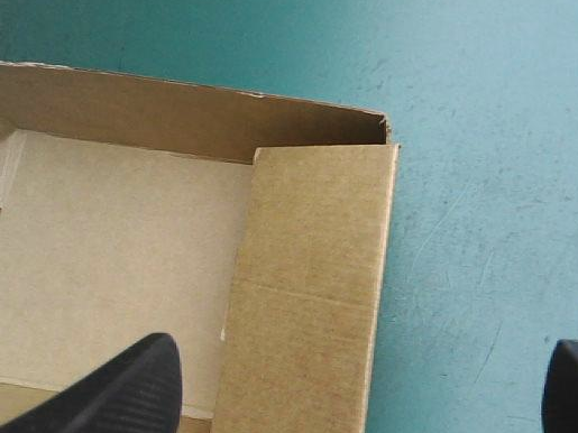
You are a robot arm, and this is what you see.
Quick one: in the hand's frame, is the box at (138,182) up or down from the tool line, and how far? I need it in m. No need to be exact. 0.04 down
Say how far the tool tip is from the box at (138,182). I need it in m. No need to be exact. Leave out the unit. 0.34
